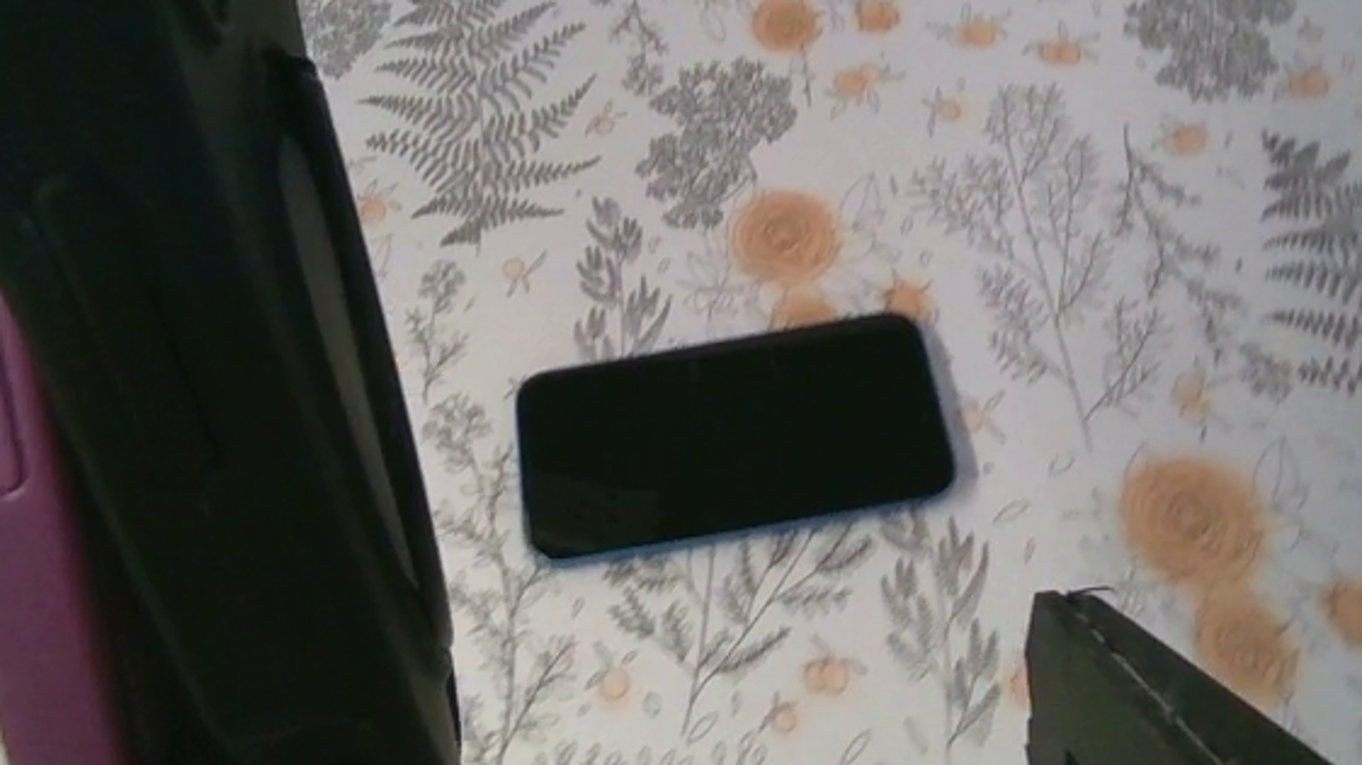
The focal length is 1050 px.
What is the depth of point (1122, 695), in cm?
7.2
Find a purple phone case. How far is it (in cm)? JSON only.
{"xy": [1, 484], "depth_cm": 5.7}
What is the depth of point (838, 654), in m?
0.33
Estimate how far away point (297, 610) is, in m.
0.06
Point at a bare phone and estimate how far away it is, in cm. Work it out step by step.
Position in the image: (780, 428)
Edges: (523, 473), (939, 400)
Apparent size = sqrt((939 - 523)^2 + (473 - 400)^2) = 422 px
Real size ≈ 14.5 cm
Depth = focal length * real size / apparent size = 1050 * 14.5 / 422 = 36.1 cm
